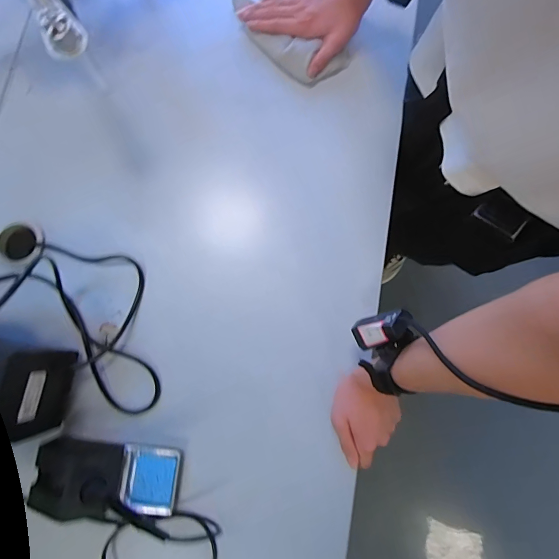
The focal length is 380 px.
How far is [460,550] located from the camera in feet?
3.65

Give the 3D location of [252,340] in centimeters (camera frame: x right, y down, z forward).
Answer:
(-3.9, 8.7, 54.1)

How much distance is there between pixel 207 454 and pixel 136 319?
198 millimetres

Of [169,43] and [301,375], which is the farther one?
[169,43]

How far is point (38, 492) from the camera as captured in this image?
1.397ft

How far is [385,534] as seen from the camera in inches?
49.62

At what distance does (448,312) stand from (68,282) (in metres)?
0.83

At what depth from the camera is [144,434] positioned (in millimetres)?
467

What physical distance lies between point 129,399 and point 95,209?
264 millimetres

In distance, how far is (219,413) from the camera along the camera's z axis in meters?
0.50

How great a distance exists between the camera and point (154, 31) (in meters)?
0.58

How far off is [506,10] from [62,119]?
0.55 m

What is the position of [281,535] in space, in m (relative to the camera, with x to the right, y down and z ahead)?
(0.002, 0.306, 0.453)

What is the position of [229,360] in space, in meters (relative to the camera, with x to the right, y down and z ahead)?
(-0.069, 0.114, 0.529)

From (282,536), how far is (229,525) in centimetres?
6.4

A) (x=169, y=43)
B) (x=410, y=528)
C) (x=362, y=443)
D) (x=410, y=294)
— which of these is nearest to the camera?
(x=362, y=443)

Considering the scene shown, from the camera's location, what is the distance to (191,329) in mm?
534

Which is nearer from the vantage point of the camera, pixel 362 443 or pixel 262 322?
pixel 362 443

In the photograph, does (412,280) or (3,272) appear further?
(412,280)

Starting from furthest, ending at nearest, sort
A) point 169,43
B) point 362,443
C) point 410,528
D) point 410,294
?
point 410,528 > point 410,294 > point 169,43 > point 362,443

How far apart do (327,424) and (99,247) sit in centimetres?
39.3

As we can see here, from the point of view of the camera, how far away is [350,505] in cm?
46.9

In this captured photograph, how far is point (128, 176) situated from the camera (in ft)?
1.80
